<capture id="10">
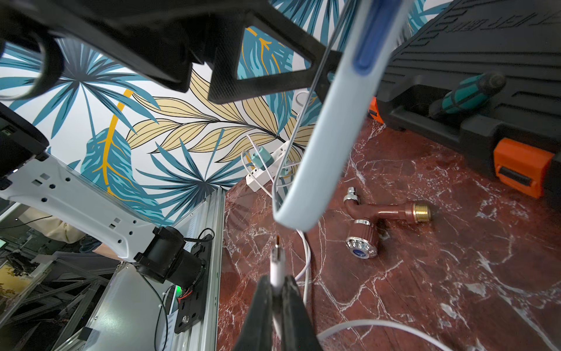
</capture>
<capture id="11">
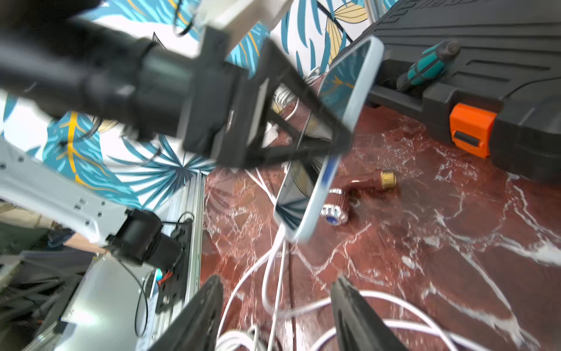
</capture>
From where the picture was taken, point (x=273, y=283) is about 282 mm away.
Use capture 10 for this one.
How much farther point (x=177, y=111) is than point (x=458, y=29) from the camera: 264 mm.
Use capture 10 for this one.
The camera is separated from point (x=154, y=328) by 433 mm.
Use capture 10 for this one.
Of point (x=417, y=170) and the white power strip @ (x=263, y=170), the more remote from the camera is the white power strip @ (x=263, y=170).
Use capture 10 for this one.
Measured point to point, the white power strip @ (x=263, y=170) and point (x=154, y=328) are 412 mm apart.
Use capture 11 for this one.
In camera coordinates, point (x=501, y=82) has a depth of 177 mm.
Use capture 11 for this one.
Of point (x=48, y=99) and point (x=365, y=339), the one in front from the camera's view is point (x=365, y=339).
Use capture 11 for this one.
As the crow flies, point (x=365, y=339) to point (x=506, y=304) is 185 mm.
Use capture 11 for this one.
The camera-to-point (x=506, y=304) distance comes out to 154 mm.
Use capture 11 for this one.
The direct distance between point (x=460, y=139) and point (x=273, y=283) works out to 281 mm.
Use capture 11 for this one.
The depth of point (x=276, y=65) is 99 mm.
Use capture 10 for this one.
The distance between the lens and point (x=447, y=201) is 242 mm.
